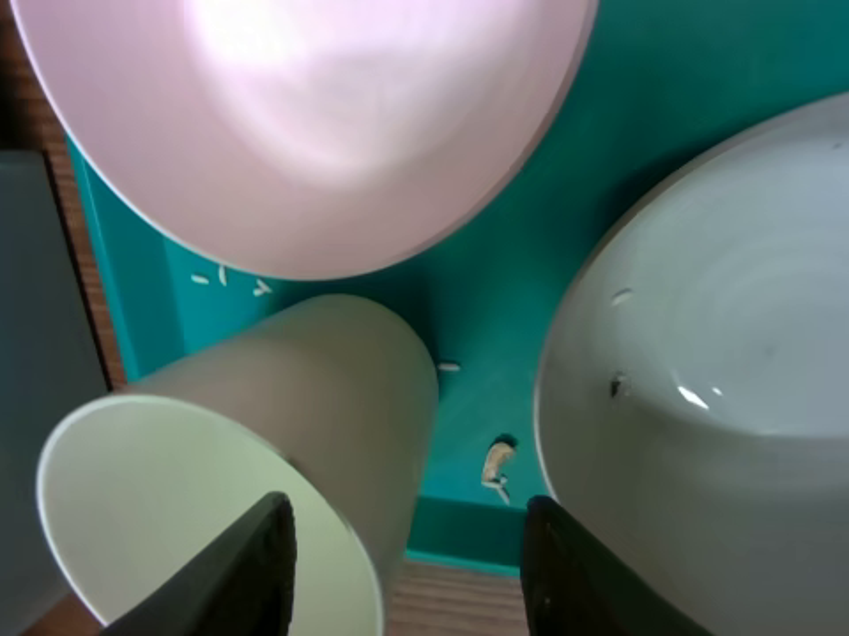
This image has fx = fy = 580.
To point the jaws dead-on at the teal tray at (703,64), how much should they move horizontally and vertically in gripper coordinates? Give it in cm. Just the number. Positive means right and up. +6.7, +6.9
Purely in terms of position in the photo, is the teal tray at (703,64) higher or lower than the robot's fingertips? higher
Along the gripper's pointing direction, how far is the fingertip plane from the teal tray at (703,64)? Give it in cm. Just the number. 6.9
